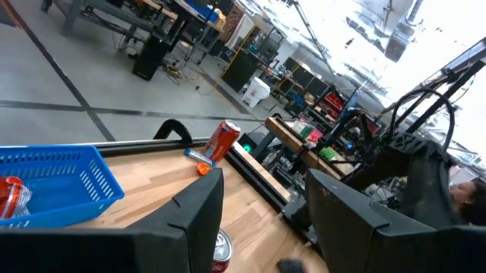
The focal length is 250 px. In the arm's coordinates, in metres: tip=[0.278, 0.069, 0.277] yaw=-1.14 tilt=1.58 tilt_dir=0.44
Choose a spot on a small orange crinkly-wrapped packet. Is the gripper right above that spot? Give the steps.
Small orange crinkly-wrapped packet: at (16, 194)
Going straight down, the gripper lands: below the image
Gap right in the image ≈ -0.168 m
Gap up in the image ≈ 0.154 m
Image right, in the arm's axes = (cos(yaw), sin(yaw)) = (cos(-1.14), sin(-1.14)) = (0.418, -0.909)
Image up, in the arm's axes = (-sin(yaw), cos(yaw)) = (0.909, 0.418)
Move = gap right × image right + gap up × image up = -0.168 × (0.418, -0.909) + 0.154 × (0.909, 0.418) = (0.070, 0.217) m
New position = tip + move = (0.278, 0.069) + (0.070, 0.217) = (0.348, 0.286) m
Distance to move = √(0.070² + 0.217²) = 0.228 m
Lined up (within 0.02 m)? 0.228 ≥ 0.02, so no
